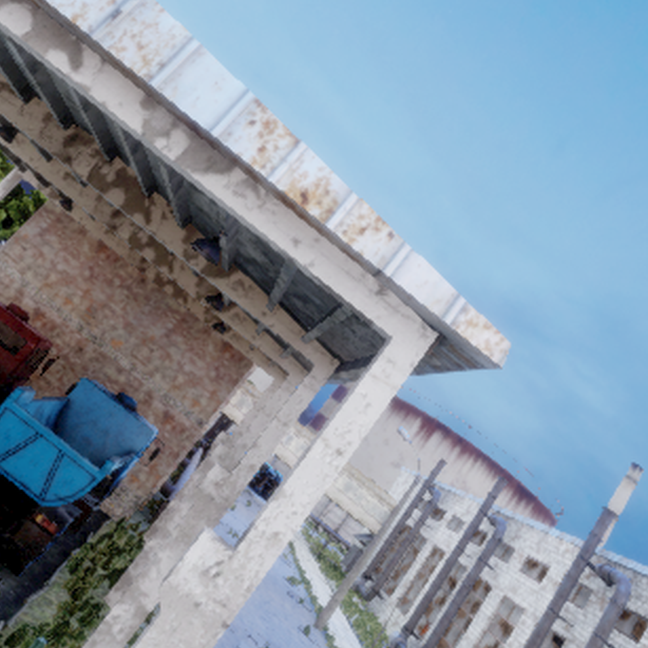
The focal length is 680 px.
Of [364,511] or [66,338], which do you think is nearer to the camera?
[66,338]

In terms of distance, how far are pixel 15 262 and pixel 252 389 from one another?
132 ft

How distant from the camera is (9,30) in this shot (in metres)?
7.35

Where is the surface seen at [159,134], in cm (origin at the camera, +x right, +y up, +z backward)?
(-181, 215, -741)

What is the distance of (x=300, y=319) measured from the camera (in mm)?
14271

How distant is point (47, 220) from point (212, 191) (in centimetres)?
2244

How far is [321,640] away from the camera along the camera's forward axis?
33.9 m

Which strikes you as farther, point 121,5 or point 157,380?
point 157,380

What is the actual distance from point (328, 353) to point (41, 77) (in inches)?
300

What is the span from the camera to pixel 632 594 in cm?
3049

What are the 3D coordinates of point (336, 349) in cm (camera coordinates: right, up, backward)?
(29, -43, -1391)

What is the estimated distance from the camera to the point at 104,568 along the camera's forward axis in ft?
69.3

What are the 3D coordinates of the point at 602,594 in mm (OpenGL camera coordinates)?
(12985, -12254, -32257)

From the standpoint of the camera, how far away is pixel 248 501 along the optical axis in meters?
60.2

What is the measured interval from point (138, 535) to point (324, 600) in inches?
836

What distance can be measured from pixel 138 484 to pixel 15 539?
10750 mm

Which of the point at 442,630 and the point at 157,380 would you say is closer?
the point at 157,380

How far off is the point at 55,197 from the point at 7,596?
52.4ft

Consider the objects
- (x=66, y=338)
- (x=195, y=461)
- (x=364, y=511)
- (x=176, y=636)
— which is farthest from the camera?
(x=364, y=511)

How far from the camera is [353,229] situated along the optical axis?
7.19 meters

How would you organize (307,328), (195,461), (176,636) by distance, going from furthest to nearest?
(195,461) → (307,328) → (176,636)

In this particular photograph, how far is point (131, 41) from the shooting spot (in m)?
7.07

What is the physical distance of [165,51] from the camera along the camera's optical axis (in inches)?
280
